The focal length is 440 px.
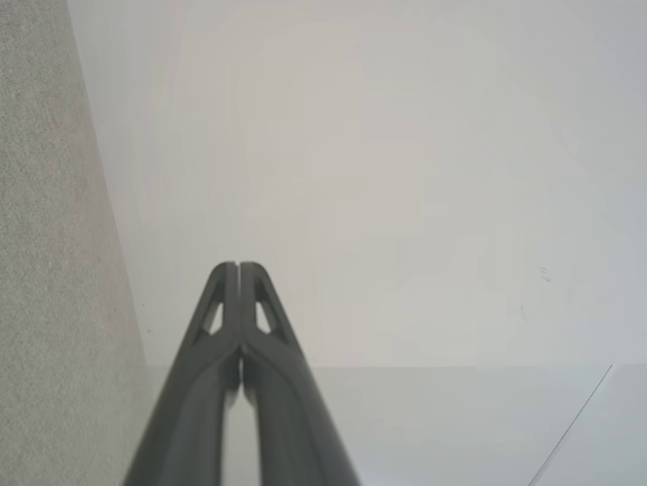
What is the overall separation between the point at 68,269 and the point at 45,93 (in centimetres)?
11.9

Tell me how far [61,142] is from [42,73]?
47 mm

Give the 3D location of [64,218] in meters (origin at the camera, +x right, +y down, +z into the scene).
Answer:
(-0.176, -0.015, 0.278)

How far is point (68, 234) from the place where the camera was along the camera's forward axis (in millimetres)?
284

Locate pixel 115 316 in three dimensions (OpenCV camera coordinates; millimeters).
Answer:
(-185, 67, 378)

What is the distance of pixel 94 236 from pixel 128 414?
0.19 metres

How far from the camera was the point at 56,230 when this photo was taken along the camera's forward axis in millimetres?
265

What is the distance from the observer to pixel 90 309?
322mm

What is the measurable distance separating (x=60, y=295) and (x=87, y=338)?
0.06 metres

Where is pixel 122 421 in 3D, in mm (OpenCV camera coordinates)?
(-185, 166, 398)

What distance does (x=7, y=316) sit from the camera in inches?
8.36

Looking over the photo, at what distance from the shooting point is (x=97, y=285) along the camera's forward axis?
1.099 feet

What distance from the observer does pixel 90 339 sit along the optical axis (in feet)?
1.05

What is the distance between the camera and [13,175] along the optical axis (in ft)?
0.71

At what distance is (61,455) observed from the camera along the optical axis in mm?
272

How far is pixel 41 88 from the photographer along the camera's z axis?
24.7cm
